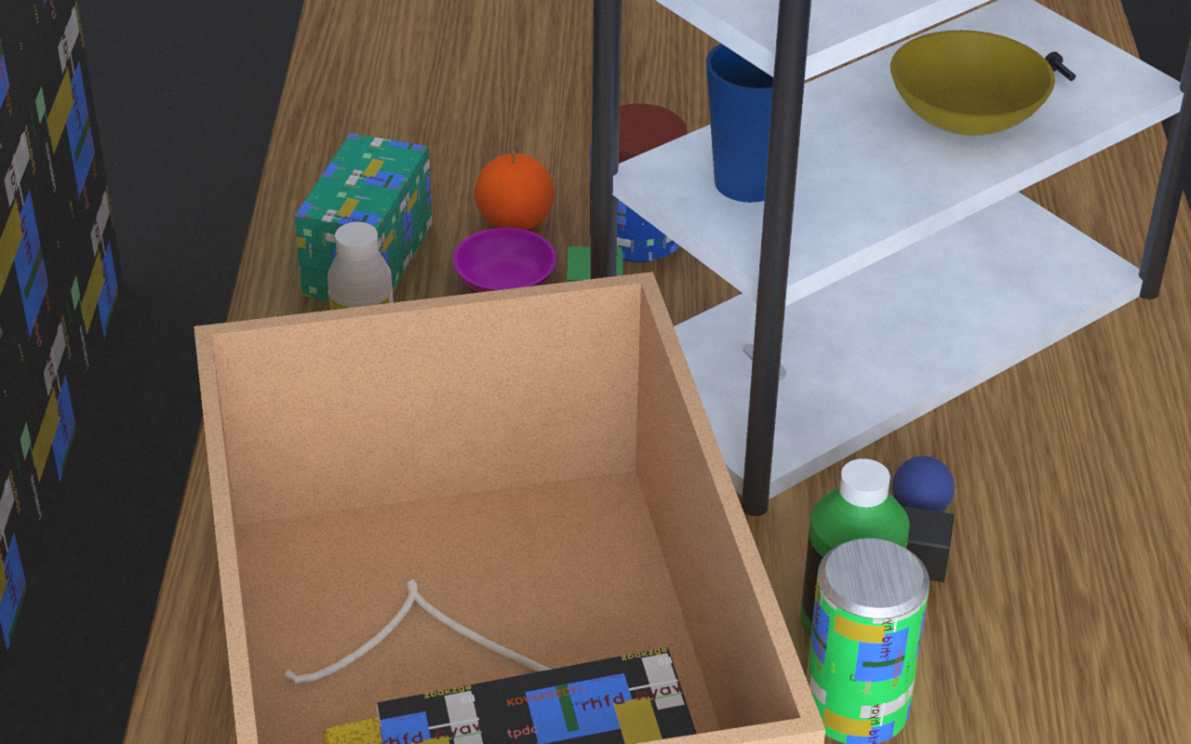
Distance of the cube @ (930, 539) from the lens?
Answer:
The cube @ (930, 539) sits about 1.41 meters away.
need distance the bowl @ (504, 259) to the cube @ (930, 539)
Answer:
About 0.45 meters apart.
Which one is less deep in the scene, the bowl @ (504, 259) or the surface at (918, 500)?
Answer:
That would be the surface at (918, 500).
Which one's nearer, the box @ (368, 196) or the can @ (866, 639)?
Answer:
The can is nearer the lens.
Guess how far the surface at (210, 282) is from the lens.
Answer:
Roughly 2.66 meters from the viewpoint.
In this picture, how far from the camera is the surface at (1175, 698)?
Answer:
I'd estimate 1.36 meters.
